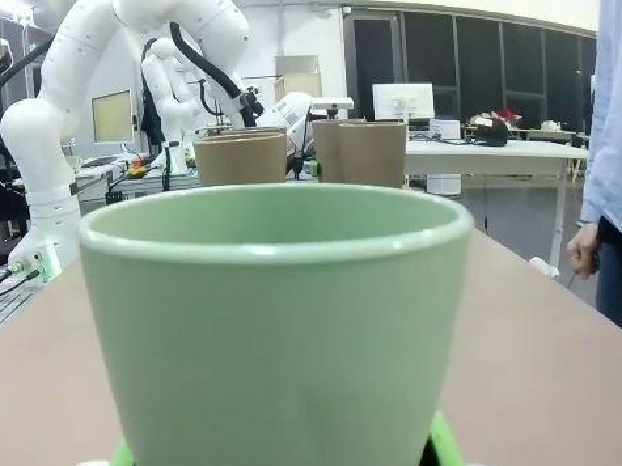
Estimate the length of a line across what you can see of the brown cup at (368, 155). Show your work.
Actual span ~ 7.9 cm
Edge pixels: (342, 155), (405, 155)
Span in pixels = 405 - 342 = 63 px
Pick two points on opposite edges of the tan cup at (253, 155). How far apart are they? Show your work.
Actual span ~ 8.2 cm
Edge pixels: (197, 159), (286, 154)
Span in pixels = sqrt((286 - 197)**2 + (159 - 154)**2) = 89 px
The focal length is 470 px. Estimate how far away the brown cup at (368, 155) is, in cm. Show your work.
Distance = focal length * actual span / span in pixels = 470 * 7.9 / 63 = 58.9 cm
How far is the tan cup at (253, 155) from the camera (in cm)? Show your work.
Distance = focal length * actual span / span in pixels = 470 * 8.2 / 89 = 43.3 cm
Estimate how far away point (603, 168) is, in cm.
53.7
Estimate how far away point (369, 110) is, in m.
5.800
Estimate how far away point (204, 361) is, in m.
0.065
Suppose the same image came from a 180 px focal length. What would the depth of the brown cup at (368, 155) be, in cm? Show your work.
Distance = focal length * actual span / span in pixels = 180 * 7.9 / 63 = 22.6 cm
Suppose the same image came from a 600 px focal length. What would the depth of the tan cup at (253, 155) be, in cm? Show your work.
Distance = focal length * actual span / span in pixels = 600 * 8.2 / 89 = 55.3 cm
